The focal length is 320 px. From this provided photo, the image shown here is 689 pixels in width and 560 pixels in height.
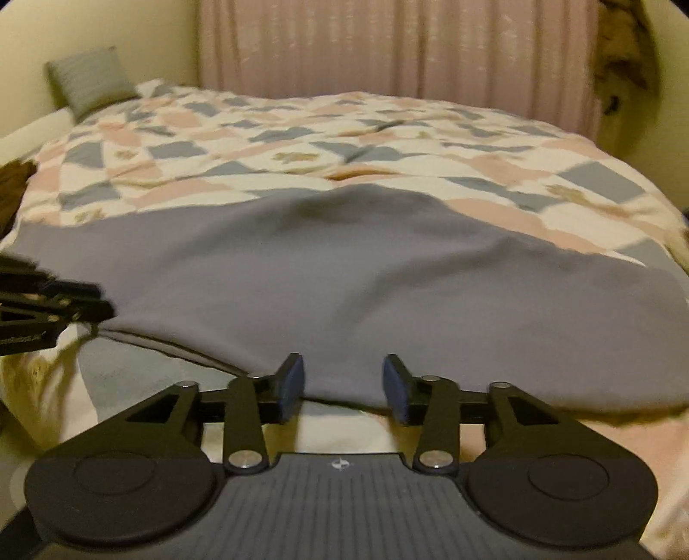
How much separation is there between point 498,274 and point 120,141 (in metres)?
0.94

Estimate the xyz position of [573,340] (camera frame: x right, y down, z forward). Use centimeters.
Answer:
(13.9, 2.8, 15.7)

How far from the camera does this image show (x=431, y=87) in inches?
61.18

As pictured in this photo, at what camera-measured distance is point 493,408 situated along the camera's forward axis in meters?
0.08

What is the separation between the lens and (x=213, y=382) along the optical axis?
0.16m

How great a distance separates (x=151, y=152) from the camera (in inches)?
24.98

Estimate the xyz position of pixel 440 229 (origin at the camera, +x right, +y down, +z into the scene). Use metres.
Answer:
(0.083, -0.054, 0.260)

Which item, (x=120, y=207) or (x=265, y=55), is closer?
(x=120, y=207)

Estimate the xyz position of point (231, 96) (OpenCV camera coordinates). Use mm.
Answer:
(-490, -871, 1178)

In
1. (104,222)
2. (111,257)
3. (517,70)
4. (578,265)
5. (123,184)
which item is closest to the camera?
(578,265)

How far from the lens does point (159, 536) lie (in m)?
0.03

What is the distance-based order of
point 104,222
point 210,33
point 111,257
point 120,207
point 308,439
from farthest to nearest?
point 210,33
point 120,207
point 104,222
point 111,257
point 308,439

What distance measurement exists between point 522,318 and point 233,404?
6.99 inches

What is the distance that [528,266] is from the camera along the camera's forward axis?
0.23 metres

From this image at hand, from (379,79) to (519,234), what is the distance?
182.0cm

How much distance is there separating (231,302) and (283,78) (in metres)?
2.07

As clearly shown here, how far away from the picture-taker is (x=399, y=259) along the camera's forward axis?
9.25 inches

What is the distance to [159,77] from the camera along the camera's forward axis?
1.44m

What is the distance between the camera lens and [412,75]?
153.7cm

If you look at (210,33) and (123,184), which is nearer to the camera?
(123,184)

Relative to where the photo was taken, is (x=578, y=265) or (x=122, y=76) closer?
(x=578, y=265)

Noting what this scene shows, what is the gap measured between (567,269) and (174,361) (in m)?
0.30

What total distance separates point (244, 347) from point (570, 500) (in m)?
0.17
